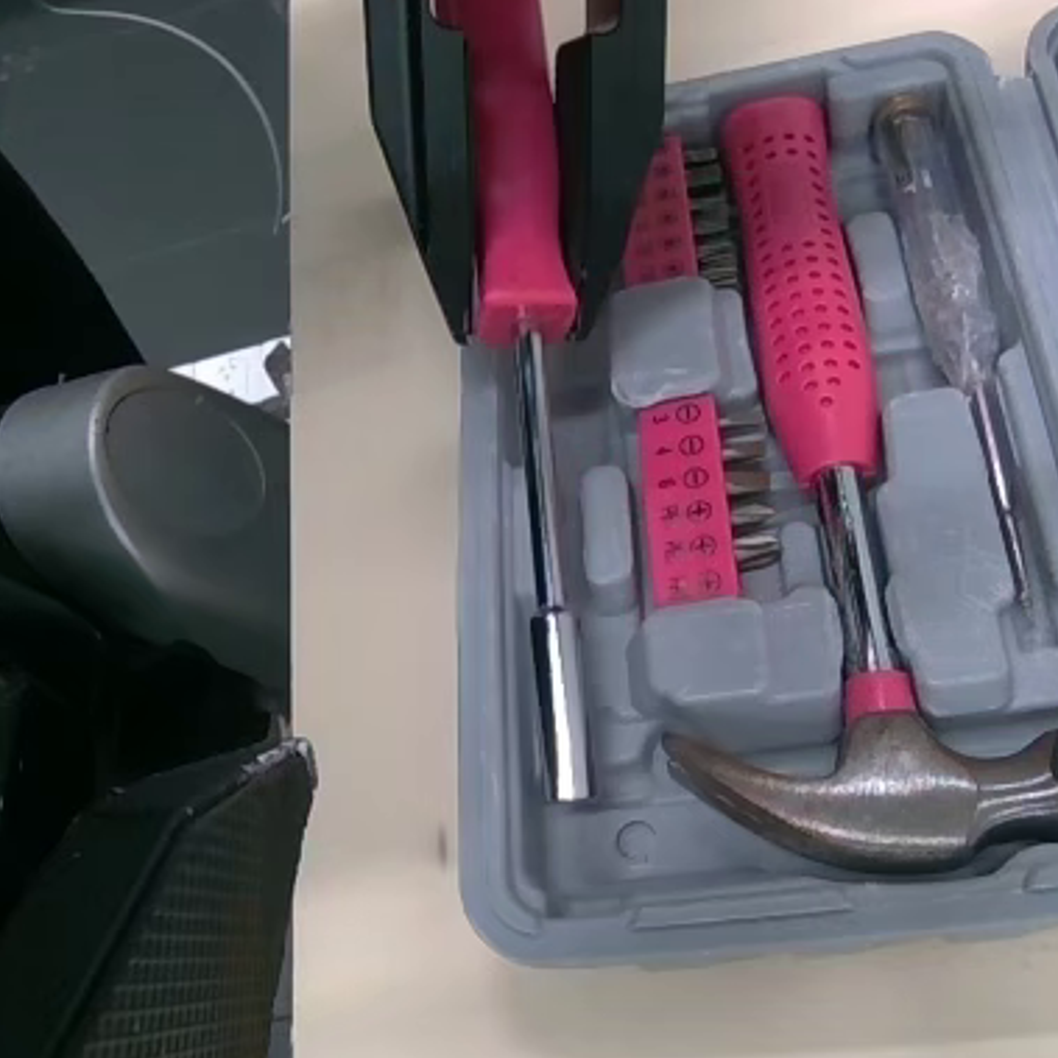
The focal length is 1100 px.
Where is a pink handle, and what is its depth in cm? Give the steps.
Pixel: (813, 353)
Edge pixels: (748, 299), (855, 282)
Apparent size = √((855 - 748)² + (299 - 282)²) = 108 px
True size ≈ 2.2 cm
Distance = focal length · true size / apparent size = 1100 · 2.2 / 108 = 22.4 cm
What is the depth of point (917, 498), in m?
0.200
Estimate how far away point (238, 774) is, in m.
0.084
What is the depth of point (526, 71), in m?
0.200
